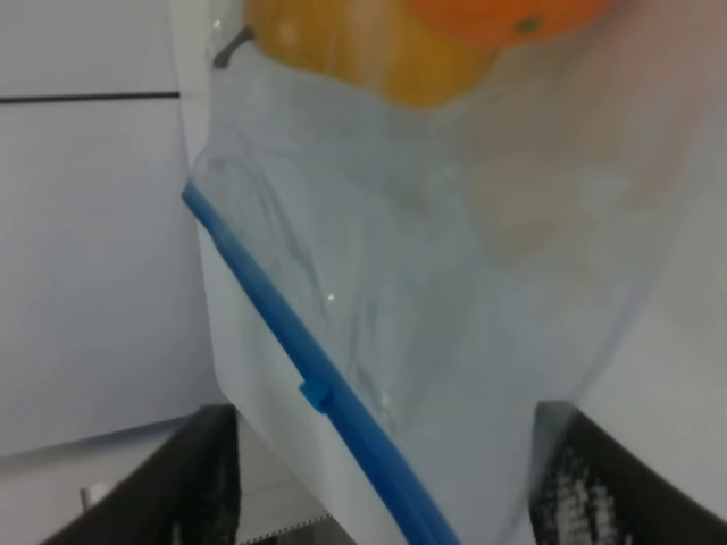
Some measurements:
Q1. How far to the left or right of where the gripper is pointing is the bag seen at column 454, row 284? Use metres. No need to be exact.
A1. That's 0.03 metres right.

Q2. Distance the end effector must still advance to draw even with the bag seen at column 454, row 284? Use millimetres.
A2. The bag seen at column 454, row 284 is 161 millimetres ahead.

